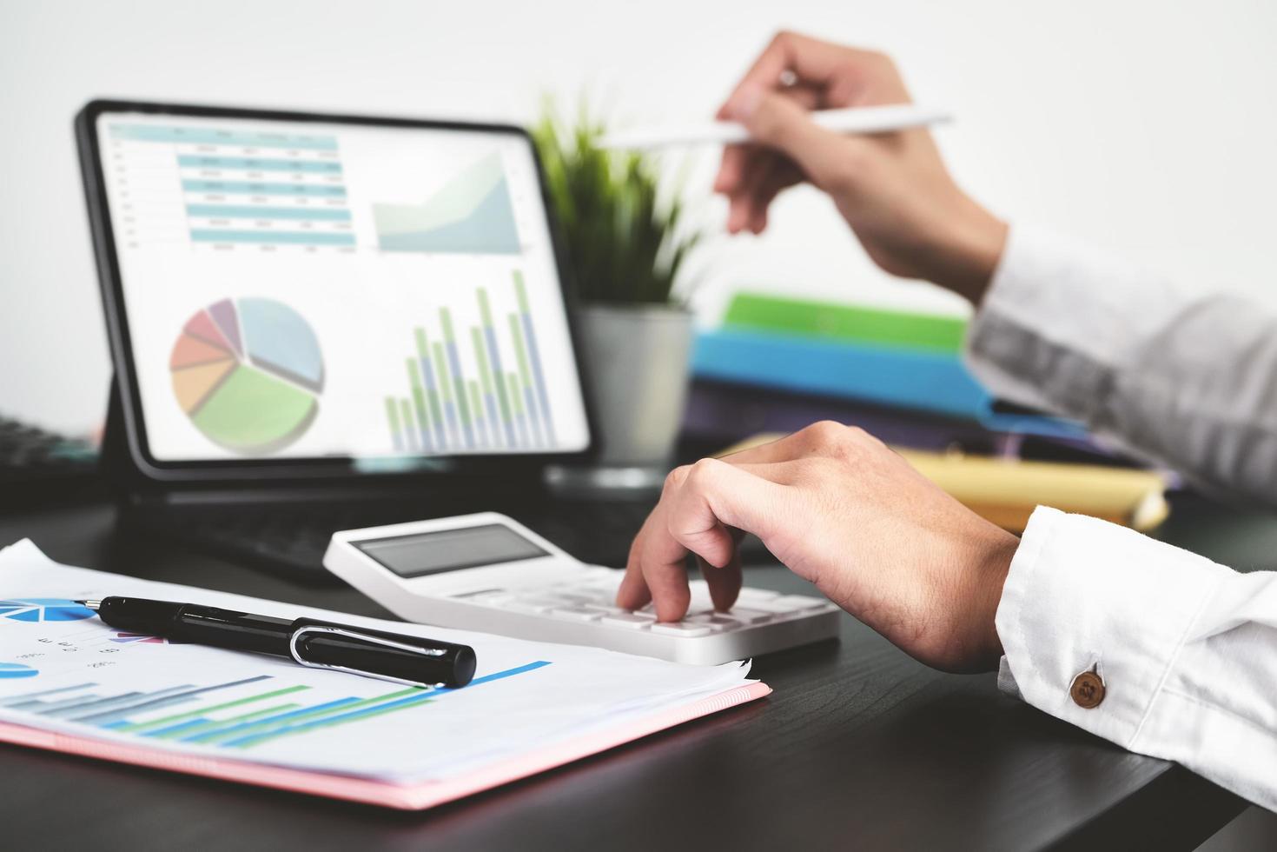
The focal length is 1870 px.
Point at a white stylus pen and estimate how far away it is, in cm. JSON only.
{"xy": [819, 116], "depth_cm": 89.7}
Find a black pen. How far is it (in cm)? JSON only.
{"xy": [296, 639], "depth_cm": 54.3}
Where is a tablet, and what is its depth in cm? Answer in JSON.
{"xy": [329, 293], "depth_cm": 79.3}
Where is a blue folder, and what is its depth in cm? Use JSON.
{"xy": [861, 377], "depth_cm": 112.4}
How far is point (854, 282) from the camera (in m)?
1.550
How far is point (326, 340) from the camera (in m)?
0.786
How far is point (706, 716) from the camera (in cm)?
54.5
